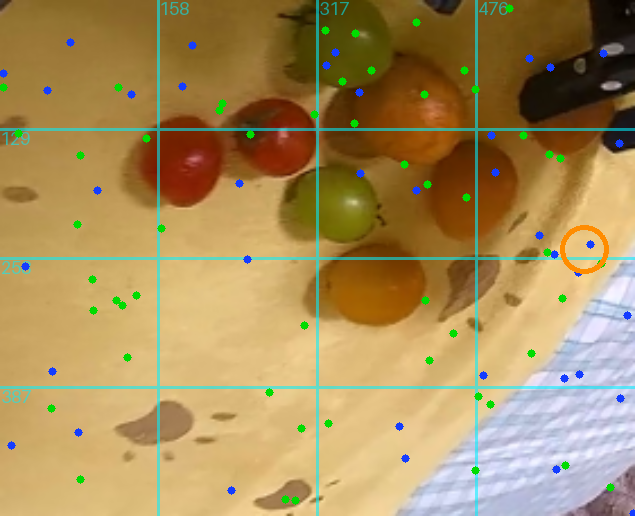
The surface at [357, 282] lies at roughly 0.25 m from the camera.
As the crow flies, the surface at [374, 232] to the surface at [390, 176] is 0.03 m.
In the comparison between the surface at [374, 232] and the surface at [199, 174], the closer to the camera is the surface at [199, 174].
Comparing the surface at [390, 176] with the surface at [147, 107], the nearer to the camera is the surface at [147, 107].
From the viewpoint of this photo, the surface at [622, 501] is 1.11 m away.
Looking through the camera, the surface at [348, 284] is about 0.25 m away.
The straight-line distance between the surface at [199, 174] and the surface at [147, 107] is 0.03 m.
